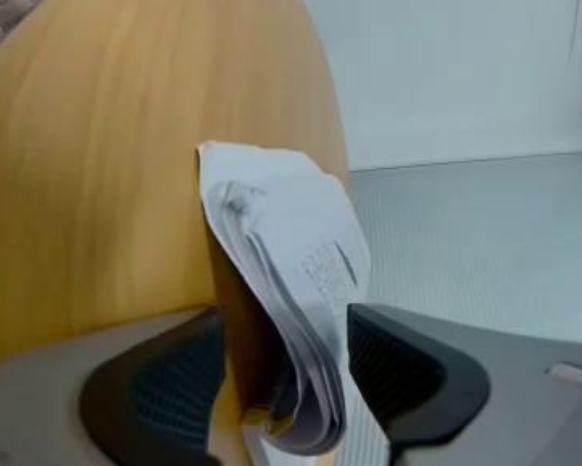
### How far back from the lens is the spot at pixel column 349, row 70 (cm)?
Approximately 108.4 centimeters.

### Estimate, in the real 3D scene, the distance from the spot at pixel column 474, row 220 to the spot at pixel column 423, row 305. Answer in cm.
Best guess: 50.0 centimeters.

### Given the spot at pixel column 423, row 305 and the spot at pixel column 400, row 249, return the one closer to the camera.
It looks like the spot at pixel column 423, row 305 is nearer.

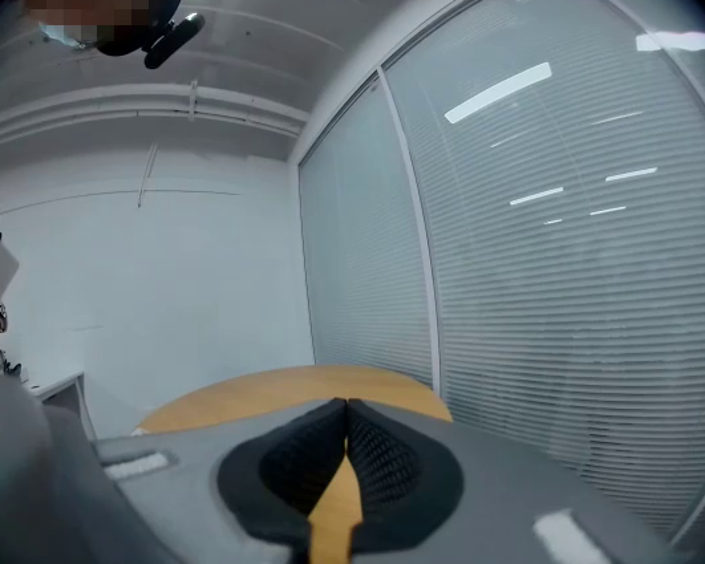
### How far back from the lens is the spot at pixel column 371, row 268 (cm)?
Approximately 103.5 centimeters.

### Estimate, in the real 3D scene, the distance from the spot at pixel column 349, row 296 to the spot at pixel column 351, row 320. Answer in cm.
Best guess: 14.2 centimeters.

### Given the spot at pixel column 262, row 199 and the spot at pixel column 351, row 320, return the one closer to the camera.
It looks like the spot at pixel column 351, row 320 is nearer.

